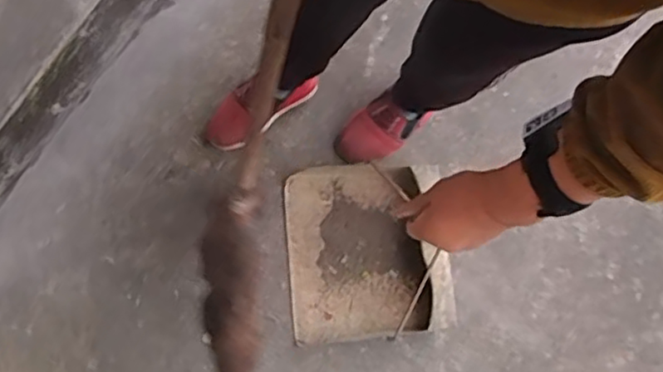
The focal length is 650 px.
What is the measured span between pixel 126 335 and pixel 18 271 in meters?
0.210

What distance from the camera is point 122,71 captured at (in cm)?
118.4

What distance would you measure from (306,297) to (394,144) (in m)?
0.321

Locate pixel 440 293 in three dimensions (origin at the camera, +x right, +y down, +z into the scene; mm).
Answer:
(183, 180, 1084)

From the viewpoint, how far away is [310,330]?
1.134m

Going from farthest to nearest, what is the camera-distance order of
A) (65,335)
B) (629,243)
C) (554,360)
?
(629,243)
(554,360)
(65,335)

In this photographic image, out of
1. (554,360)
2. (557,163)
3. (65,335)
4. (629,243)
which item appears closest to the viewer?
(557,163)

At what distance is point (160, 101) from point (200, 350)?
1.475 ft

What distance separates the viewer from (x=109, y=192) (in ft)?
3.732

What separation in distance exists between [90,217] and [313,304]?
16.35 inches

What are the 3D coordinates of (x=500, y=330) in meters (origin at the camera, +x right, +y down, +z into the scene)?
(0.311, 0.265, 1.194)

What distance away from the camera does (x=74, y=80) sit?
109.8 centimetres

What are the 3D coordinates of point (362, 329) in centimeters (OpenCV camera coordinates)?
(5.5, 25.3, 114.4)

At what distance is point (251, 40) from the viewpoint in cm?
122.4

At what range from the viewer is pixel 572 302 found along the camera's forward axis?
121.7 cm

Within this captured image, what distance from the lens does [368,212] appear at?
1178mm

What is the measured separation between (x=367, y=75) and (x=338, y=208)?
270 mm

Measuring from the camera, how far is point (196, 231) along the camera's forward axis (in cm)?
115.1

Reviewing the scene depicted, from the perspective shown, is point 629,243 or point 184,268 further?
point 629,243

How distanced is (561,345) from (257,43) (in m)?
0.797

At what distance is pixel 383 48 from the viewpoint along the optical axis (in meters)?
1.262

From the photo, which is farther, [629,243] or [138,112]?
[629,243]

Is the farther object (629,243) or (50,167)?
(629,243)
